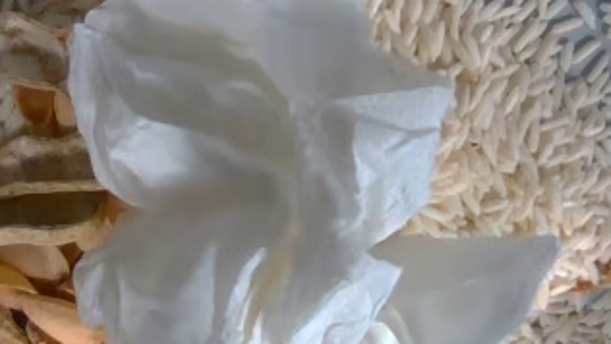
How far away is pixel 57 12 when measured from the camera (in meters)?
0.114

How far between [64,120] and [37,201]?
0.63 inches

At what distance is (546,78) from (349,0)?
0.181ft

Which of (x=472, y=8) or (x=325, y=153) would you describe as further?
(x=472, y=8)

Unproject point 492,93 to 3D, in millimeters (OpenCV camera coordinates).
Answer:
(35, -15, 124)

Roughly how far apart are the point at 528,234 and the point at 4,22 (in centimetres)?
10.6

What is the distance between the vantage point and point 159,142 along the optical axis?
3.43 inches

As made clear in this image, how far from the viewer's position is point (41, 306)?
117 millimetres

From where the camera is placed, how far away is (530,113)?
127 millimetres

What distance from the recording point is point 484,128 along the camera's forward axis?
0.124m

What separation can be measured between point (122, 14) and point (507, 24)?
0.074 meters

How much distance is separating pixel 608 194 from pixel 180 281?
97mm

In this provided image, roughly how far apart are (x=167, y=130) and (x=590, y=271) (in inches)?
3.77

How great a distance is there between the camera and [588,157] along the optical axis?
134 mm

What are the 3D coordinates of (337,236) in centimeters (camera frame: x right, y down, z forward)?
(0.4, 0.8, 8.1)

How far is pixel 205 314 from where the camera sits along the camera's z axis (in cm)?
8.1

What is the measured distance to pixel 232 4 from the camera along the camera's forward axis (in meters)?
0.094

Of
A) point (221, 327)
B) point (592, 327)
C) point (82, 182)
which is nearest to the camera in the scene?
point (221, 327)

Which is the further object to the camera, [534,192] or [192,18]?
[534,192]

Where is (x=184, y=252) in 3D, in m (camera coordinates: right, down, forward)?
(-0.016, 0.011, 0.083)

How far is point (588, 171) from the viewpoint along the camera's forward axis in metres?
0.134

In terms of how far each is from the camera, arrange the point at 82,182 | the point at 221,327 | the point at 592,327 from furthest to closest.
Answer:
the point at 592,327
the point at 82,182
the point at 221,327

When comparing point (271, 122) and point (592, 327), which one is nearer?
point (271, 122)
